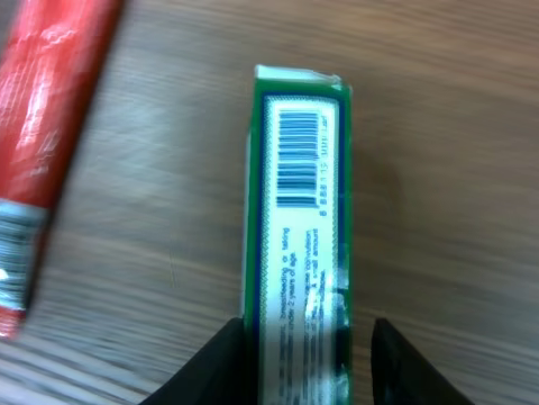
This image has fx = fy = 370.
Query: Would a 2.5 cm advance of the gripper leave its fingertips short of the spot where they're even with the red stick packet at 25,134?
Result: Yep
Query: Please say whether the green packet at 297,243 appears left or right of the red stick packet at 25,134 in the photo.
Result: right
Query: Down or up in the picture: which way must the green packet at 297,243 go to end up at the red stick packet at 25,134?
Result: up
Query: camera-relative depth of the red stick packet at 25,134 versus the green packet at 297,243: farther or closer?
Result: farther
